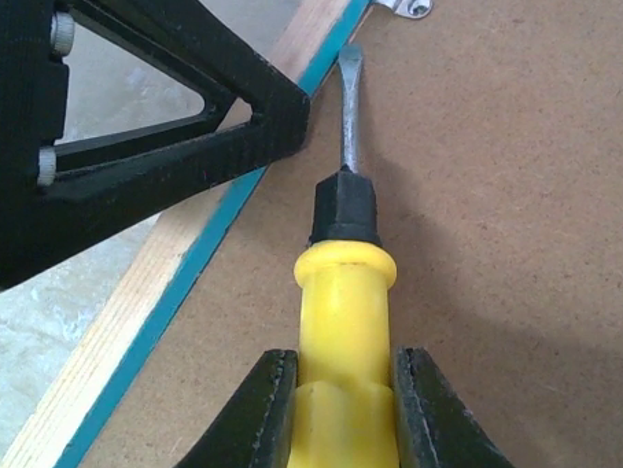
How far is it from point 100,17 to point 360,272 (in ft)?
0.22

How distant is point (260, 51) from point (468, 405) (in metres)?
0.12

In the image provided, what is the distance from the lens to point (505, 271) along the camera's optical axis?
10.8 centimetres

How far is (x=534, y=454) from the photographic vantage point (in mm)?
97

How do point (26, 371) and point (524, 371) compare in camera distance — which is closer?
point (524, 371)

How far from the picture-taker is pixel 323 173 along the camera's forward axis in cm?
13.4

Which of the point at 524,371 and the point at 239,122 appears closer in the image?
the point at 524,371

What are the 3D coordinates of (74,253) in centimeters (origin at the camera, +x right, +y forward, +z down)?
(-3.9, 9.2, 0.3)

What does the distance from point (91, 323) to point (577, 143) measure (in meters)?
0.13

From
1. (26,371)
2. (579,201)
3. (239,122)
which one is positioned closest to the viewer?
(579,201)

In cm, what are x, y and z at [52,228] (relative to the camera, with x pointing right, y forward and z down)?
(-4.1, 8.8, -0.1)

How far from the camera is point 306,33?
0.14 metres

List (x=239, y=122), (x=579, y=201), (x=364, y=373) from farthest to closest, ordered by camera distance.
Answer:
(x=239, y=122) > (x=579, y=201) > (x=364, y=373)

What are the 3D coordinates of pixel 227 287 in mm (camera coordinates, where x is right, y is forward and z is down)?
(-20, 134, 13)

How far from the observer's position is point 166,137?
0.444ft

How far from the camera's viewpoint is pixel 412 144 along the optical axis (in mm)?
124

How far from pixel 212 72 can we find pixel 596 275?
8.6 cm

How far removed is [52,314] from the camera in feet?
0.54

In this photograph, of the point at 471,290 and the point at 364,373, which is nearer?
the point at 364,373

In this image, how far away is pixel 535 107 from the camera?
0.12 meters

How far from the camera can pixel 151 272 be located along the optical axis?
0.456 ft

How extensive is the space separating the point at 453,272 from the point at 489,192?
0.062ft

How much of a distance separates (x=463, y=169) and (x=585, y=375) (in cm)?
4.8
